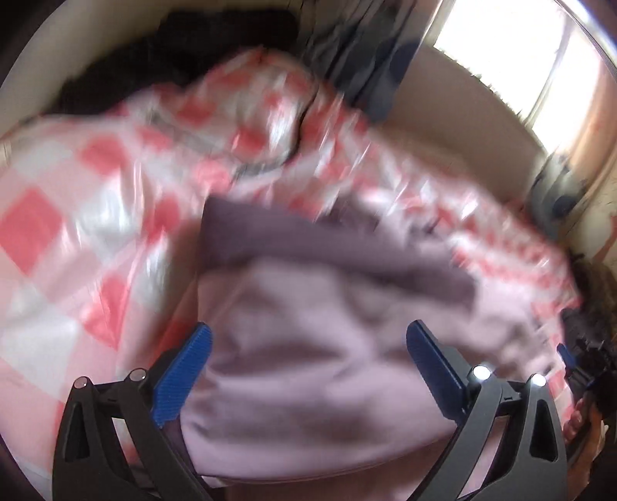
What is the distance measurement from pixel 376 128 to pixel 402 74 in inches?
8.26

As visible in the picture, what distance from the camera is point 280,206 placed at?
30.6 centimetres

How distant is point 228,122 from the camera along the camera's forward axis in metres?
0.341

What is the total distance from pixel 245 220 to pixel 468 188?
28.04 inches

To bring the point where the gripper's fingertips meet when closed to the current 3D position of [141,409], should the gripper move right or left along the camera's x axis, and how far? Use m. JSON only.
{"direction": "left", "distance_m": 0.049}

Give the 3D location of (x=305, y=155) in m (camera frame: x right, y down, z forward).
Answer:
(-0.007, -0.176, 0.382)

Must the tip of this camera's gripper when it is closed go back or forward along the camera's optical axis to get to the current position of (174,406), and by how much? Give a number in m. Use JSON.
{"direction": "back", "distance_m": 0.065}

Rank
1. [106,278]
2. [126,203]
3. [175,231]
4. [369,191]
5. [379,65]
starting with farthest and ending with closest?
[379,65] > [369,191] > [175,231] > [126,203] > [106,278]

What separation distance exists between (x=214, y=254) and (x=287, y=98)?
1.270ft

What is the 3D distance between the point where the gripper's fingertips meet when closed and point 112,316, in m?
0.152

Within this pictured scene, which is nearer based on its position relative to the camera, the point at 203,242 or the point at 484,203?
the point at 203,242

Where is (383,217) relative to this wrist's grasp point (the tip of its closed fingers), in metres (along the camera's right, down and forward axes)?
(0.100, -0.089, 0.176)

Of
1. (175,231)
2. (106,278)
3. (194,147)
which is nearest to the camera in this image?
(106,278)

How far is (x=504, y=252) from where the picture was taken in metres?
0.553

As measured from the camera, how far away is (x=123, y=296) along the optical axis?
15.0cm

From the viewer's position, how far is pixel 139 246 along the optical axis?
181 millimetres

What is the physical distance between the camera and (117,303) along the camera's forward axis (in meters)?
0.142

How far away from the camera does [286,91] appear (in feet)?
1.328

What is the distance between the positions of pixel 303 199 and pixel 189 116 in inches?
9.80

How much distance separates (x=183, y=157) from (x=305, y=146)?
0.231 m

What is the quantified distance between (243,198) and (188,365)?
249mm

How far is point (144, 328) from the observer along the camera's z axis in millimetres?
157

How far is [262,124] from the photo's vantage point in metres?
0.370

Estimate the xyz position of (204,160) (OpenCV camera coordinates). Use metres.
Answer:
(-0.149, -0.139, 0.295)

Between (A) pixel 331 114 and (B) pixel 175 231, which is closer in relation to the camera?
(B) pixel 175 231

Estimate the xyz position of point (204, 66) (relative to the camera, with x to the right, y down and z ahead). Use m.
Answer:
(-0.204, -0.372, 0.315)

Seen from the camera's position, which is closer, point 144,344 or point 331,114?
point 144,344
